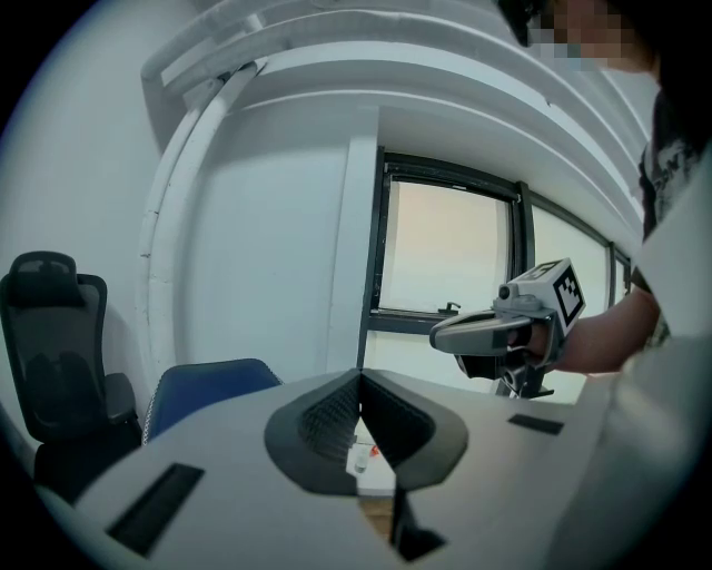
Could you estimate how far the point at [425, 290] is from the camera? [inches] 33.5 inches
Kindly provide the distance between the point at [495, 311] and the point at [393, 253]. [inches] 27.5 inches
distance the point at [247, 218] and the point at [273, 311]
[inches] 14.4 inches
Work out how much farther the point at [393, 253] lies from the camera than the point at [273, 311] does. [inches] 12.2 inches
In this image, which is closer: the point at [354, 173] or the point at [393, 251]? the point at [354, 173]
